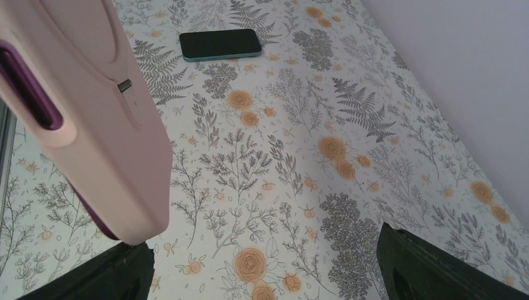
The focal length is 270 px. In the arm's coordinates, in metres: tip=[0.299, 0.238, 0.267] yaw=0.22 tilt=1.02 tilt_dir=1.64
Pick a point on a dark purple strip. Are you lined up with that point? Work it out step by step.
Dark purple strip: at (27, 84)
Where the gripper would land if lowered vertically: (222, 296)
Gap right in the image ≈ -0.064 m
Gap up in the image ≈ 0.020 m
Image right, in the arm's axes = (cos(yaw), sin(yaw)) = (cos(0.22), sin(0.22)) = (0.976, 0.218)
Image up, in the arm's axes = (-sin(yaw), cos(yaw)) = (-0.218, 0.976)
Move = gap right · image right + gap up · image up = -0.064 · (0.976, 0.218) + 0.020 · (-0.218, 0.976) = (-0.067, 0.006) m
New position = tip + move = (0.299, 0.238) + (-0.067, 0.006) = (0.232, 0.244) m
Distance to move = √((-0.067)² + 0.006²) = 0.067 m
Lined up (within 0.02 m)? 0.067 ≥ 0.02, so no
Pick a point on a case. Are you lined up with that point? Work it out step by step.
Case: at (94, 125)
Where the gripper would land if lowered vertically: (222, 296)
Gap right in the image ≈ -0.054 m
Gap up in the image ≈ 0.020 m
Image right, in the arm's axes = (cos(yaw), sin(yaw)) = (cos(0.22), sin(0.22)) = (0.976, 0.218)
Image up, in the arm's axes = (-sin(yaw), cos(yaw)) = (-0.218, 0.976)
Move = gap right · image right + gap up · image up = -0.054 · (0.976, 0.218) + 0.020 · (-0.218, 0.976) = (-0.057, 0.008) m
New position = tip + move = (0.299, 0.238) + (-0.057, 0.008) = (0.242, 0.246) m
Distance to move = √((-0.057)² + 0.008²) = 0.058 m
Lined up (within 0.02 m)? 0.058 ≥ 0.02, so no
